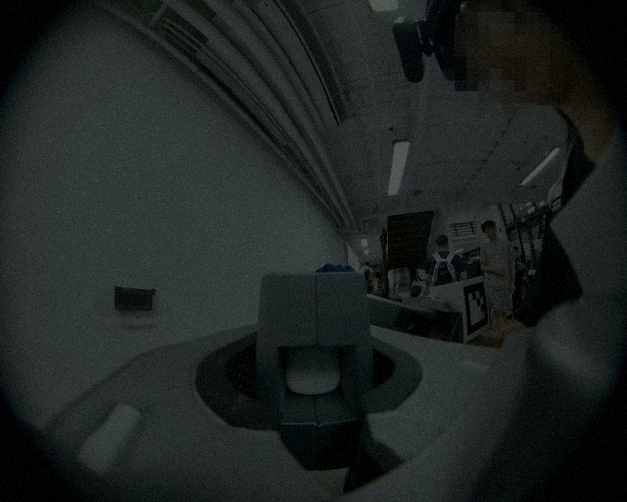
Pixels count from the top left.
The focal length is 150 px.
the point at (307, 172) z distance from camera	2.03 m
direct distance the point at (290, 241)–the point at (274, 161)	0.95 m
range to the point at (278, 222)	1.51 m
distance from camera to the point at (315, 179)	2.16 m
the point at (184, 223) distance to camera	0.65 m
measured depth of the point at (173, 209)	0.60 m
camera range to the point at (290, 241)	1.67 m
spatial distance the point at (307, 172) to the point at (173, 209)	1.82 m
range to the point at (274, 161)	1.54 m
